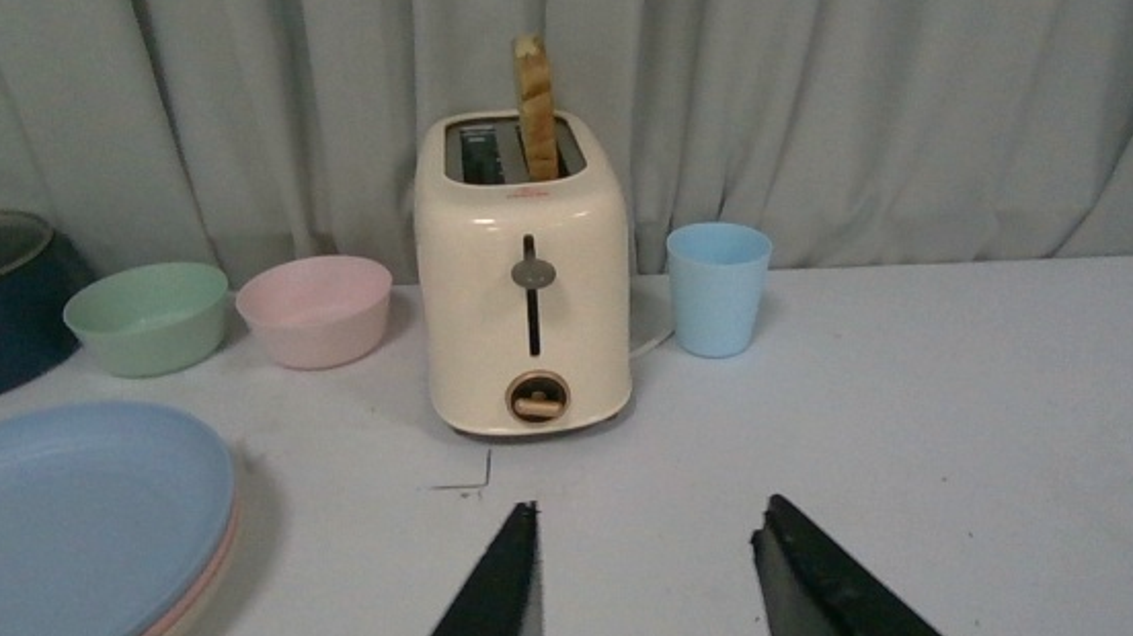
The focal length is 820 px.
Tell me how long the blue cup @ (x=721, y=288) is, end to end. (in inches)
About 4.2 in
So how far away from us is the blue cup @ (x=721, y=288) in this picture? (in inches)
About 22.7 in
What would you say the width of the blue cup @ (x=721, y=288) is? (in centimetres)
About 6.7 cm
